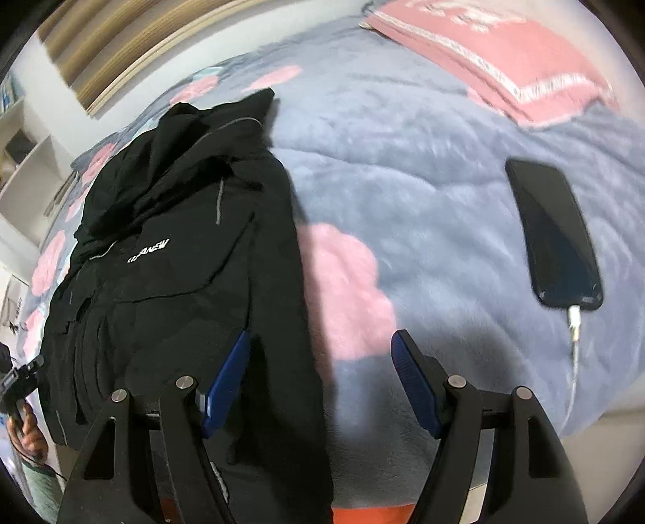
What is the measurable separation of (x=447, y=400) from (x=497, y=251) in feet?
0.417

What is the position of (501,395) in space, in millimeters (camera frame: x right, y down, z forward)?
(65, 46, 63)

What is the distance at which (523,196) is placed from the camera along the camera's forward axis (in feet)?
0.494

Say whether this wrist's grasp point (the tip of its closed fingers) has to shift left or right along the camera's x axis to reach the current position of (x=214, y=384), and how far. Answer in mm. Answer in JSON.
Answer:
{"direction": "left", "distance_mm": 38}

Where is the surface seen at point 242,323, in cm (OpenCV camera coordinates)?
(-5.4, 3.8, 16.1)

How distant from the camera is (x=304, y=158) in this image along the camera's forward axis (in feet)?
0.817

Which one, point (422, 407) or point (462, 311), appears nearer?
point (422, 407)

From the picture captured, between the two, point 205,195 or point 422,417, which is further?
point 205,195

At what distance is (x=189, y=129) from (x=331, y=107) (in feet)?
0.707

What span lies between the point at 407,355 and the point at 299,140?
26.5 centimetres

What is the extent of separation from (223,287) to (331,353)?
0.094m

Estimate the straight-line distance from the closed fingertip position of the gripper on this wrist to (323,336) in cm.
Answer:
2.9

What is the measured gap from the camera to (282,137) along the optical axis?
0.285 metres

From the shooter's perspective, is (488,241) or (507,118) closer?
(488,241)

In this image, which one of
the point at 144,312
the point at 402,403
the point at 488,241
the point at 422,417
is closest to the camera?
the point at 422,417

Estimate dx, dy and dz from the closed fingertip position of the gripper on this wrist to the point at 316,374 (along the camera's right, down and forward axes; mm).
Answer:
(-4, 27, 10)

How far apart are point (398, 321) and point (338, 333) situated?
0.039 metres

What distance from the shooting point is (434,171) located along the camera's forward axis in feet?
0.604

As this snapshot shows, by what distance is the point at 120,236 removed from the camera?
278mm

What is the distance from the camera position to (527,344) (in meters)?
0.111

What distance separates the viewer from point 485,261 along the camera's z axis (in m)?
0.144

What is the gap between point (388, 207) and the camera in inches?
7.06

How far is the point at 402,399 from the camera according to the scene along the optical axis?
0.124m

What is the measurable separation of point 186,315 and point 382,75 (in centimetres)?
43.8

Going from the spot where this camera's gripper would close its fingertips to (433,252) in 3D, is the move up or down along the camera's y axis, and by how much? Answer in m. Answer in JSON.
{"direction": "up", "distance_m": 0.047}

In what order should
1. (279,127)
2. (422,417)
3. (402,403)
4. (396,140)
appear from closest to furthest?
(422,417) → (402,403) → (396,140) → (279,127)

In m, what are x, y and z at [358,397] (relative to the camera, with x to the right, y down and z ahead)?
(0.022, 0.077, 0.133)
